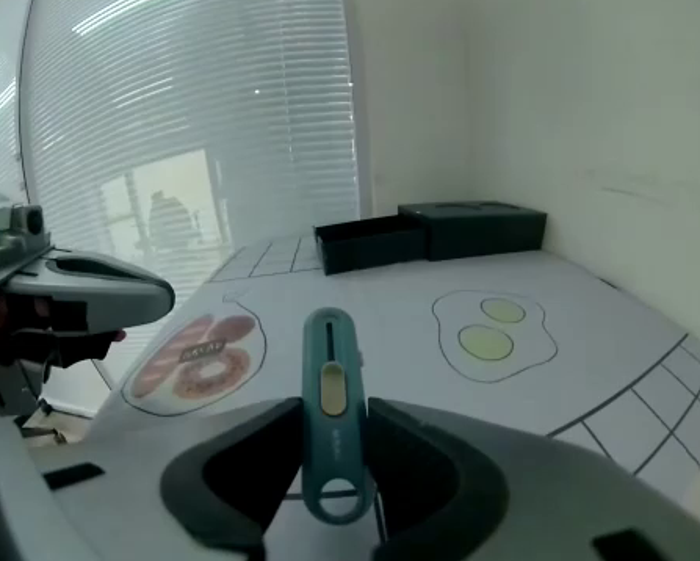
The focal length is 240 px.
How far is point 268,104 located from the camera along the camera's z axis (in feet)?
1.480

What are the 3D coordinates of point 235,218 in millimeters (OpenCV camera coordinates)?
(-281, -155, 537)

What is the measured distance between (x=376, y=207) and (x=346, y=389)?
19.70 inches

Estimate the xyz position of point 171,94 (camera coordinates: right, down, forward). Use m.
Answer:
(-0.421, -0.454, 0.395)

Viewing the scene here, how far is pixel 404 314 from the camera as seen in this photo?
0.751 feet

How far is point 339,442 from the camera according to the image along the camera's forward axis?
86 mm

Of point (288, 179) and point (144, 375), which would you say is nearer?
point (144, 375)

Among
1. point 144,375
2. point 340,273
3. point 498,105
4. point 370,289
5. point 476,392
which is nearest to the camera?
point 476,392

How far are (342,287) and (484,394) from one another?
0.640 ft

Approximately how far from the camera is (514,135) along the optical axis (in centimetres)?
37.9

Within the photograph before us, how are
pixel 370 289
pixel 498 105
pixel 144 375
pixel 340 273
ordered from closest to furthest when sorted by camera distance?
pixel 144 375 < pixel 370 289 < pixel 340 273 < pixel 498 105

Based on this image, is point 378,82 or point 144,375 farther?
point 378,82

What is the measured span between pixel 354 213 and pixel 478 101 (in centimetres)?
40.6

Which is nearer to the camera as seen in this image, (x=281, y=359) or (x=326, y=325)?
(x=326, y=325)

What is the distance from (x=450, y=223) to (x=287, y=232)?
385 millimetres

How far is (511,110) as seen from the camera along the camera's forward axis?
1.199 feet

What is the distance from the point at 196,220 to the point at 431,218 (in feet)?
1.793

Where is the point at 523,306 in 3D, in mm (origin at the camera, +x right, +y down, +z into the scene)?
(182, 26, 218)

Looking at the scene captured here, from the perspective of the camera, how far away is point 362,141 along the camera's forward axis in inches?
19.41

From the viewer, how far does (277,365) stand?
0.574 ft

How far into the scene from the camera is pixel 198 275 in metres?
0.577

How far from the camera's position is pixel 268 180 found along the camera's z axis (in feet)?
1.696

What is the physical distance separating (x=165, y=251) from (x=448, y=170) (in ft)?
2.508
